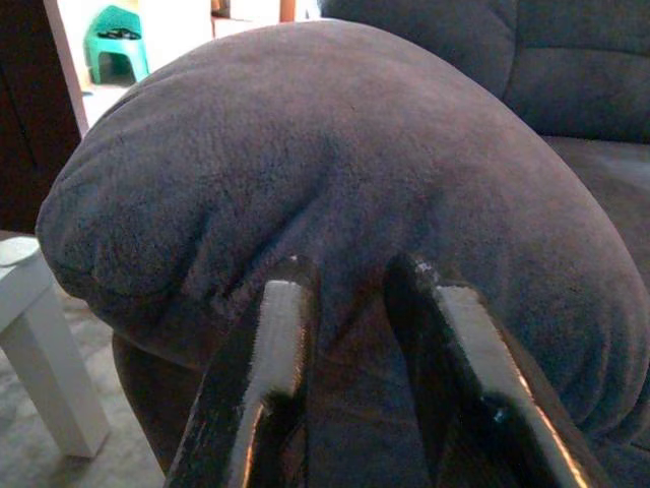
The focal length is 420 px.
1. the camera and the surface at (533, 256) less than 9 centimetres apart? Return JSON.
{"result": false}
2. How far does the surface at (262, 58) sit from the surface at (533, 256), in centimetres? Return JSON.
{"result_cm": 13.5}
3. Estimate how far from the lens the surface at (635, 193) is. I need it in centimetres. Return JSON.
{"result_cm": 42.9}
